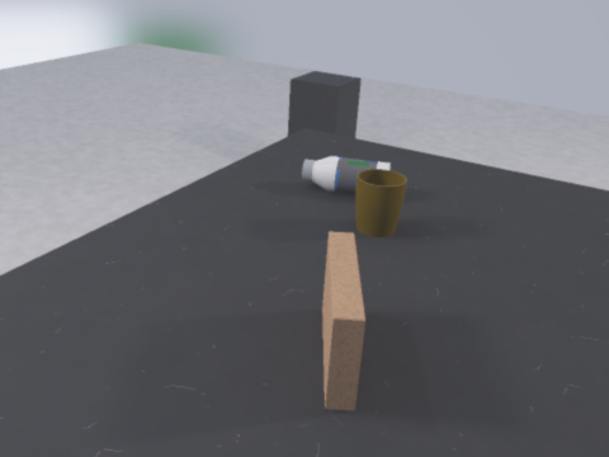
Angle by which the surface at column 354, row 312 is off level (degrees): 1°
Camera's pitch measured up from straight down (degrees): 64°
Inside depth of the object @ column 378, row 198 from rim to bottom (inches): 2 inches
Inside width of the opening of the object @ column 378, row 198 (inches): 2 inches
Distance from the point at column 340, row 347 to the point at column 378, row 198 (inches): 12 inches
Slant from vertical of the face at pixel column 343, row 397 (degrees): 0°
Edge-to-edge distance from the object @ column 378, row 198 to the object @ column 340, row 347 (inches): 6 inches
